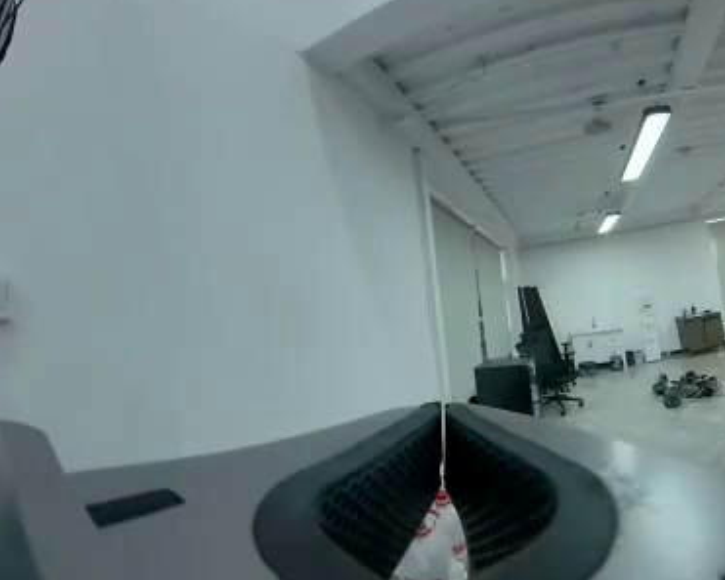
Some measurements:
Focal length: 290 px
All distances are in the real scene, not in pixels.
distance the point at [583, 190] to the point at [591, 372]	333.7 cm
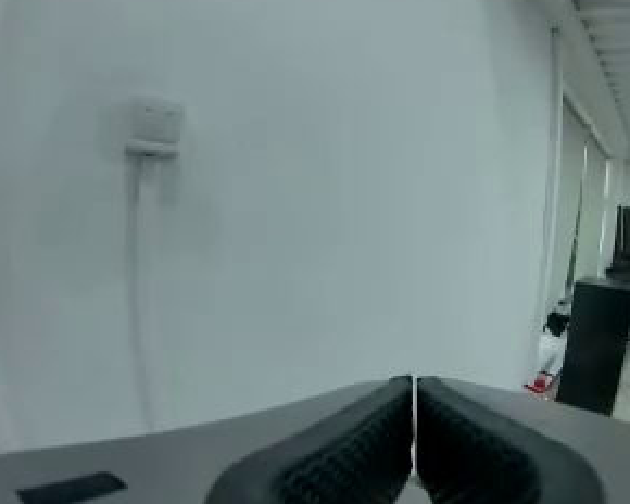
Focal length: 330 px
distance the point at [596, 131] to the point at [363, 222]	365.0 cm
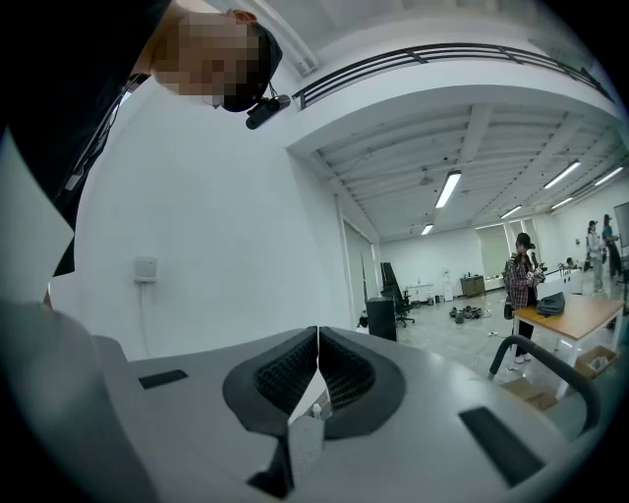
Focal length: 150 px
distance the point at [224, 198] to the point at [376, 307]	218.3 cm
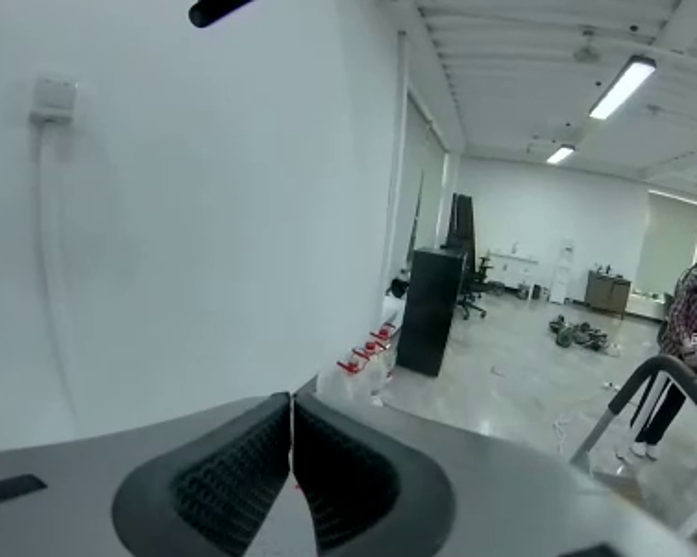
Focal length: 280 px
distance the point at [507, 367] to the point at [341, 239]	240.9 cm
